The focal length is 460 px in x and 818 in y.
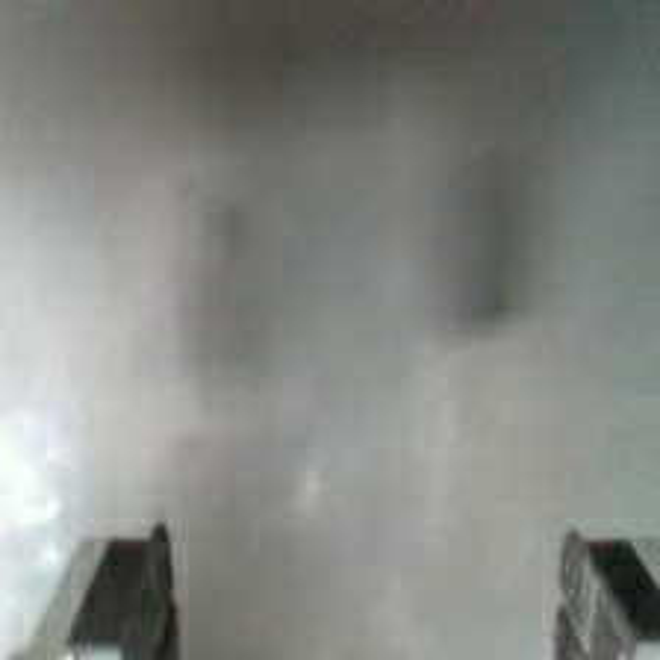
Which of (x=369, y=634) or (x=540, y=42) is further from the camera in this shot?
(x=369, y=634)

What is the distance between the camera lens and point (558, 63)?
3.61 inches

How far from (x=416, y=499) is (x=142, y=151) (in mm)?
76

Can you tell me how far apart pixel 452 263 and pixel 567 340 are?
0.030 m

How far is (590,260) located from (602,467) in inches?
1.32

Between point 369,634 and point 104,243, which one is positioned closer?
point 104,243

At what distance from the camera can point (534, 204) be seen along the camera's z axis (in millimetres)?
99

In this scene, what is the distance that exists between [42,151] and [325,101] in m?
0.053

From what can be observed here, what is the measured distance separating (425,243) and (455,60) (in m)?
0.021

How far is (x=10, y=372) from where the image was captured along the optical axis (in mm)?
98

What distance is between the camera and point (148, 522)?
11.0 cm

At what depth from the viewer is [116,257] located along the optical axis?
0.308ft

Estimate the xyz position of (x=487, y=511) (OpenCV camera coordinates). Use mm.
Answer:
(39, 27, 118)

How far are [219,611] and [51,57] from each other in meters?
0.079

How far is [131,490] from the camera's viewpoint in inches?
4.23

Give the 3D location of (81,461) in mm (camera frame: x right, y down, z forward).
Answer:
(-57, 17, 104)

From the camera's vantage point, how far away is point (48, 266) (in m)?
0.093

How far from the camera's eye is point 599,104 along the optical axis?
0.095m

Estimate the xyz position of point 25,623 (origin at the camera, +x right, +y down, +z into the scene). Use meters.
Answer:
(-0.076, 0.041, 0.114)

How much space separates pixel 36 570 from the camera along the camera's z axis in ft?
0.362
